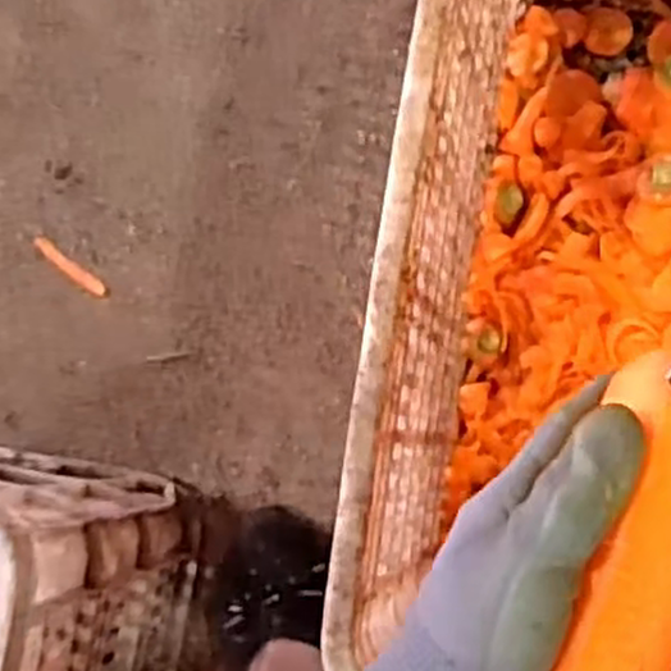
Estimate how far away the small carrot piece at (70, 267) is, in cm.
80.2
